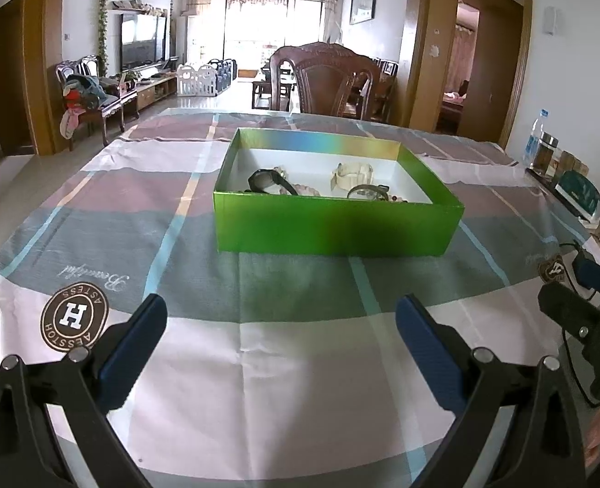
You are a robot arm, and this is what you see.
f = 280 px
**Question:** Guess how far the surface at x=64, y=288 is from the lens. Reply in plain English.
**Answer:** Depth: 21.1 centimeters.

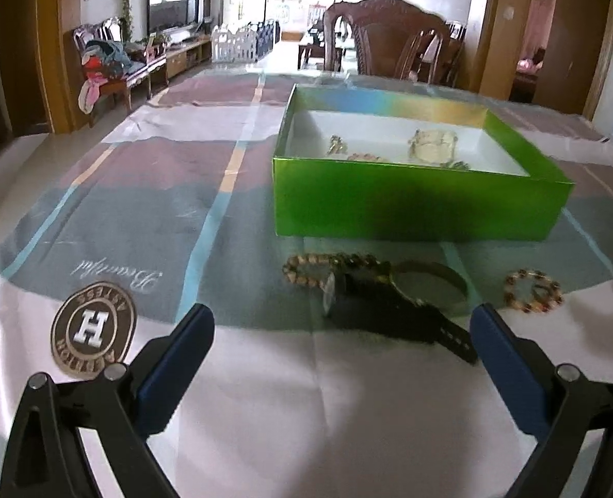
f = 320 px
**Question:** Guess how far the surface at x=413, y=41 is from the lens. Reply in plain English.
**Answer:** Depth: 85.7 centimeters.

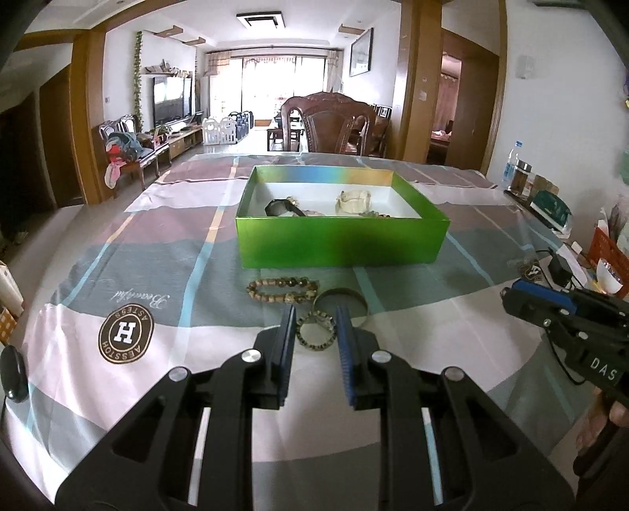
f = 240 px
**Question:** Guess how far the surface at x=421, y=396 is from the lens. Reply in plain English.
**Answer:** Depth: 6.4 centimeters.

